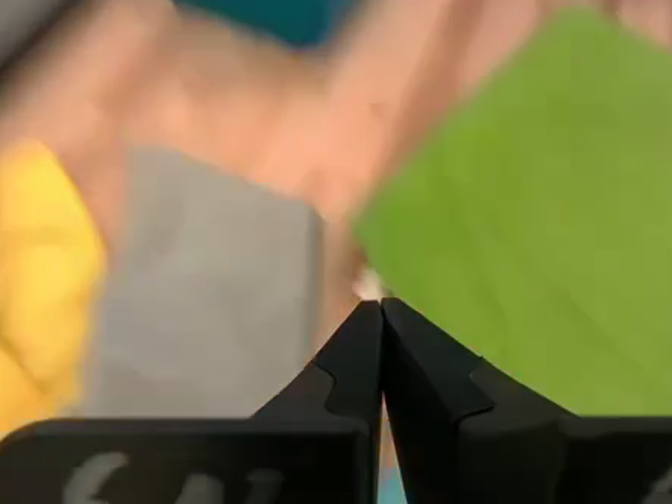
How much approach distance remains between the fingertips and the green towel located at (586,229)? (in inches)
Answer:
10.4
teleop check: sideways distance from claw to the green towel located at (586,229)? (in inches) Count right as positive.
Answer:
7.4
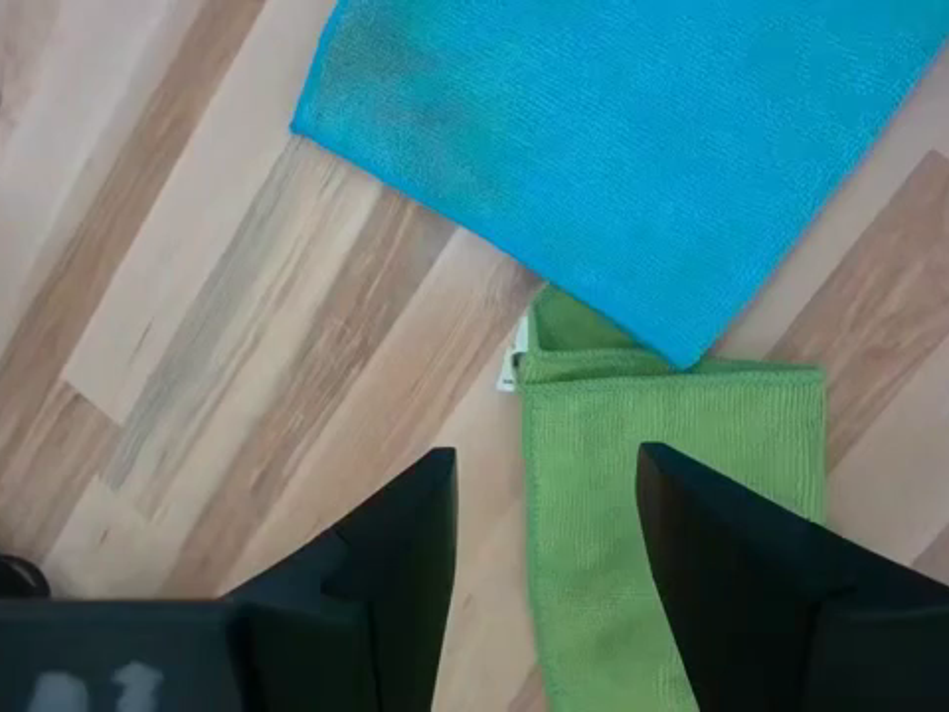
How much approach distance remains between the fingertips and the blue towel located at (633,135)? (in inches)
Answer:
6.5
teleop check: sideways distance from claw to the blue towel located at (633,135)? (in inches) Count right as positive.
Answer:
1.8
